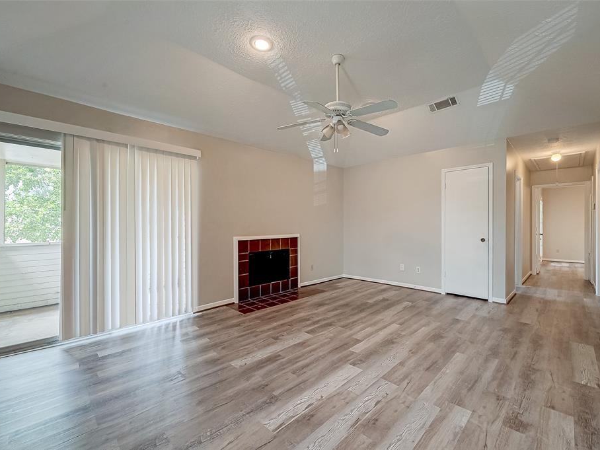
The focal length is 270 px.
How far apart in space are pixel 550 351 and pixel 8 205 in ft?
19.2

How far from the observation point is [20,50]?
7.90ft

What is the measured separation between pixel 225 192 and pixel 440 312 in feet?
12.0

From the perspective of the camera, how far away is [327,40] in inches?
91.1

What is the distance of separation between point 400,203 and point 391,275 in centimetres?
146

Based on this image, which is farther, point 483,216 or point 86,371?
point 483,216

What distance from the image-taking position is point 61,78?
9.06ft

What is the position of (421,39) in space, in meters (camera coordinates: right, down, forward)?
(1.03, -1.57, 2.29)

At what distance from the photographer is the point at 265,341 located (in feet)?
9.76

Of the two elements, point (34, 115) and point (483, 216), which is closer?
point (34, 115)

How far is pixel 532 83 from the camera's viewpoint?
290cm

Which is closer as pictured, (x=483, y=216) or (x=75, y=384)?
(x=75, y=384)

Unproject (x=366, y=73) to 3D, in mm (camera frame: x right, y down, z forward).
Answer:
(694, -1569, 2824)

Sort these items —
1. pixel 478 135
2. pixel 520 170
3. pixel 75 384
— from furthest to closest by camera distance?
pixel 520 170 → pixel 478 135 → pixel 75 384

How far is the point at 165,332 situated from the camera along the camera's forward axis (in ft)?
10.9

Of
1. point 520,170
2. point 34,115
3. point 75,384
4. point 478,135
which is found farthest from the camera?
point 520,170

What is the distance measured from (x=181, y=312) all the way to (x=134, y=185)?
1783mm

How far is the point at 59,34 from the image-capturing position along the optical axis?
231 centimetres

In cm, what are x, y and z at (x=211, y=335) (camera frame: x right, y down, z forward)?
(-101, 127, 318)

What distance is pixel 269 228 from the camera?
4.96 metres

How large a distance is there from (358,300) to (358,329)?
1.21 meters

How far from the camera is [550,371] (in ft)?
7.53

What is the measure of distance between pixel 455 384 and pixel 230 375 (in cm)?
182
